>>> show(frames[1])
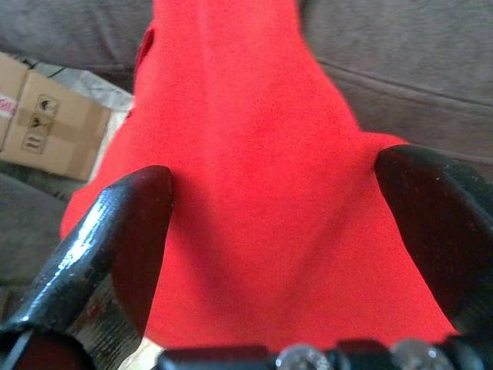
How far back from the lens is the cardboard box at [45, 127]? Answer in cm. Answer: Around 83.0 centimetres.
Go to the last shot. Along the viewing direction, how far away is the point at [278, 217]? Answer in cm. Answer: Around 9.6 centimetres.
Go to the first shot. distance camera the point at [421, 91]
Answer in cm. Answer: Around 15.9 centimetres.
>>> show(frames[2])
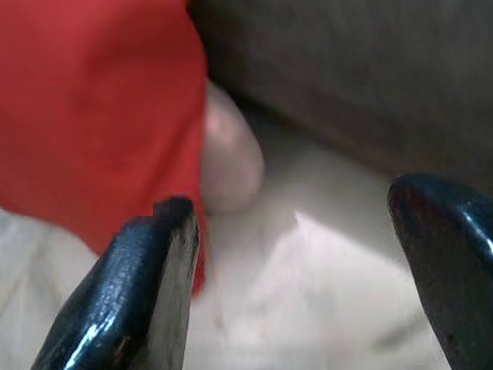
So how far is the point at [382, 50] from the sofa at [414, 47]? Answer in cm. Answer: Around 2.4 centimetres.
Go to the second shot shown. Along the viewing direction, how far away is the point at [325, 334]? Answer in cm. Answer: Around 64.2 centimetres.
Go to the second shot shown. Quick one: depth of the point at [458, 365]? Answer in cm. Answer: Around 7.4 centimetres.
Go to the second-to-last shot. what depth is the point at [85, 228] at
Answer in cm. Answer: Around 6.3 centimetres.
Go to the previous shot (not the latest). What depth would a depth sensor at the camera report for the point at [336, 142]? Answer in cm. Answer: Around 9.6 centimetres.
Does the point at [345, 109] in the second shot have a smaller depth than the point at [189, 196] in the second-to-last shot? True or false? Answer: False.
